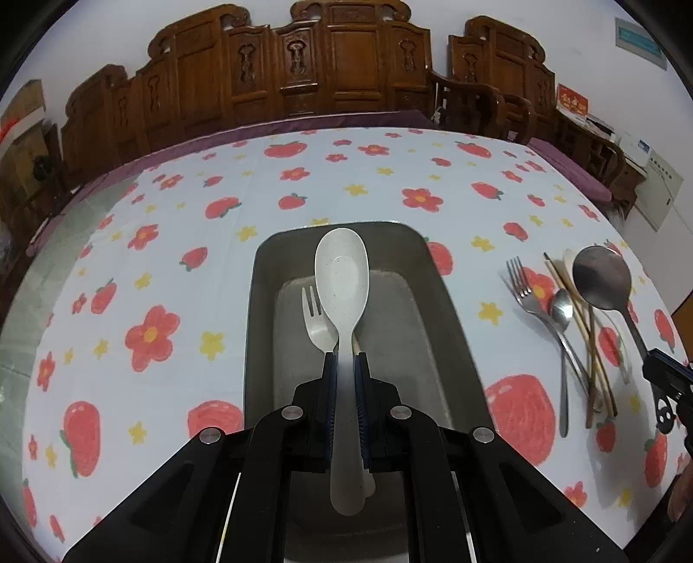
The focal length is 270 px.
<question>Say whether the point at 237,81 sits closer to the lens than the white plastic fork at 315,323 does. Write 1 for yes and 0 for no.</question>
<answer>0</answer>
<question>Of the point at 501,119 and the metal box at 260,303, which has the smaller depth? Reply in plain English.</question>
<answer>The metal box at 260,303, it seems.</answer>
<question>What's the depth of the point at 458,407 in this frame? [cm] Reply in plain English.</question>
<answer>That's 15.1cm.</answer>
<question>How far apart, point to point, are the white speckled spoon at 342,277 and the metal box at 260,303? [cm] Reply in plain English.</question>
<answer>Just about 6.2cm.</answer>
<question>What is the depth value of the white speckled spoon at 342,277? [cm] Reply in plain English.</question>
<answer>Looks like 15.5cm.</answer>
